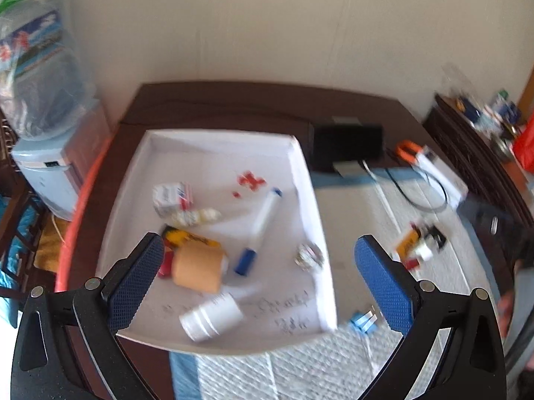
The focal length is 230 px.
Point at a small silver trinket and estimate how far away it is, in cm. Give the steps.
Location: (309, 256)
Edges: (294, 260), (322, 253)
Apparent size = √((322 − 294)² + (260 − 253)²) = 29 px
True size ≈ 3.3 cm
Depth = focal length × true size / apparent size = 230 × 3.3 / 29 = 26.2 cm
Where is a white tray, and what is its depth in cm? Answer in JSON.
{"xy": [304, 186], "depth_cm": 32.0}
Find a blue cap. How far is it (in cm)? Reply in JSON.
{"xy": [246, 262], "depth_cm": 24.9}
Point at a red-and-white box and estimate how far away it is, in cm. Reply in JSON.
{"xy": [173, 195], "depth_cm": 27.5}
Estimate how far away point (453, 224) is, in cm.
33.4
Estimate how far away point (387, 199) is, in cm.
35.8
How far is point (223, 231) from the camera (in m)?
0.287
